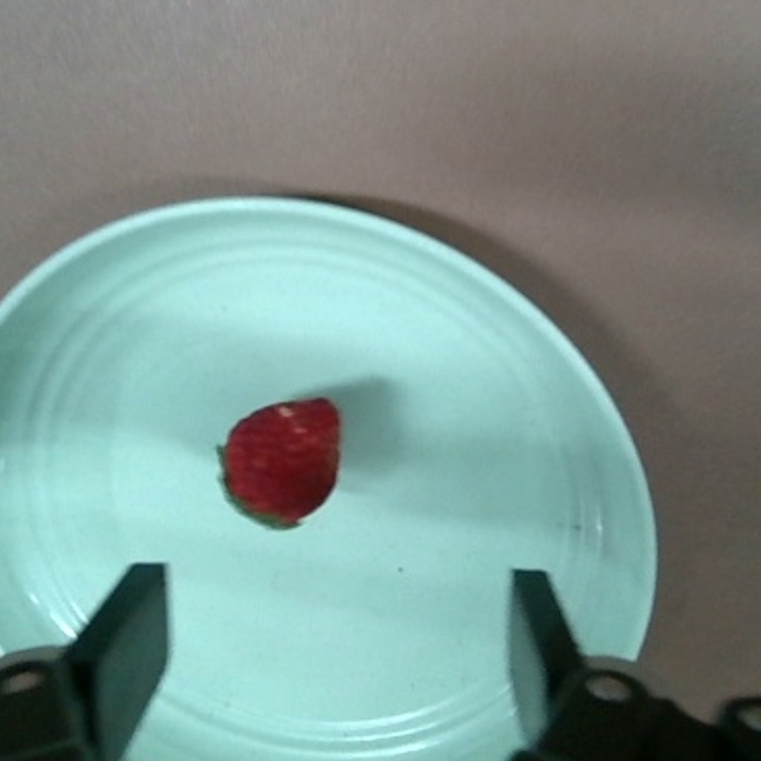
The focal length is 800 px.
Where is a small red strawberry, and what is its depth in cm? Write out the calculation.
Pixel: (283, 452)
Edge pixels: (279, 405), (279, 526)
Size in pixels = 526 − 405 = 121 px
True size ≈ 3.1 cm
Distance = focal length × true size / size in pixels = 800 × 3.1 / 121 = 20.5 cm
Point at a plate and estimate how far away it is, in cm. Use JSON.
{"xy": [337, 679], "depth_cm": 25.4}
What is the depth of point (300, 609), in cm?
24.9
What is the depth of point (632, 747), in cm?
9.9
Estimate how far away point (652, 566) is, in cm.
20.2
